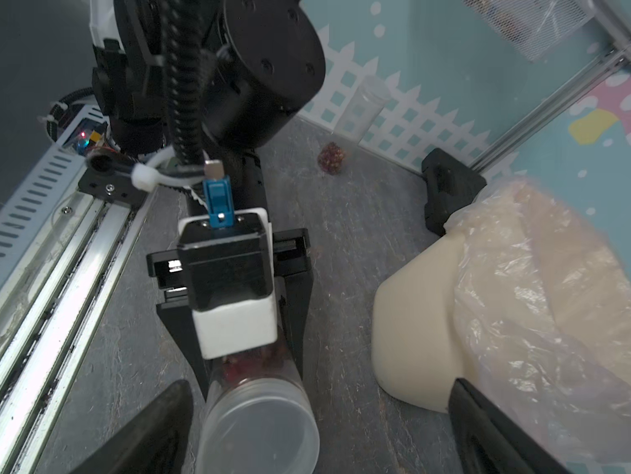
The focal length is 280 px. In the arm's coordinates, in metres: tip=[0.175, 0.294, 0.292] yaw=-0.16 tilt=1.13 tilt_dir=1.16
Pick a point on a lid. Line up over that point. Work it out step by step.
Lid: pixel (259, 437)
Where the gripper would land: (281, 413)
Error right in the image ~ -0.006 m
Error up in the image ~ -0.008 m
Image right, in the arm's axes = (cos(yaw), sin(yaw)) = (cos(-0.16), sin(-0.16)) = (0.987, -0.159)
Image up, in the arm's axes = (-sin(yaw), cos(yaw)) = (0.159, 0.987)
Move = error right * image right + error up * image up = -0.006 * (0.987, -0.159) + (-0.008) * (0.159, 0.987) = (-0.007, -0.007) m
Target = tip + move = (0.175, 0.294) + (-0.007, -0.007) = (0.168, 0.287) m
Distance to move = sqrt((-0.007)**2 + (-0.007)**2) = 0.010 m
Lined up before the move (within 0.02 m)? 0.010 < 0.02, so yes
